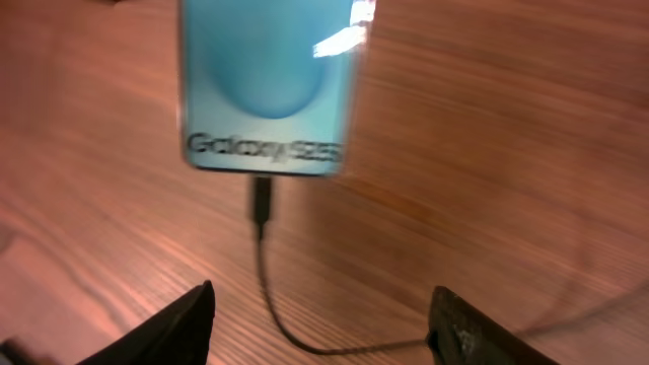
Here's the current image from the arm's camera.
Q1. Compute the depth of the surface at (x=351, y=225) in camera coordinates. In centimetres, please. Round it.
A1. 32

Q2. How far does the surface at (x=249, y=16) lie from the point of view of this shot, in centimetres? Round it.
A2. 13

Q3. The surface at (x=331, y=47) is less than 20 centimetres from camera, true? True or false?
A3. true

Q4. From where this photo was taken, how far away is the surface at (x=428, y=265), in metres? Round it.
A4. 0.30

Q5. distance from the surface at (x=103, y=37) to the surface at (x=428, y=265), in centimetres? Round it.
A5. 50

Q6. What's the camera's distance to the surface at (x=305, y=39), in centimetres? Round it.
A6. 13

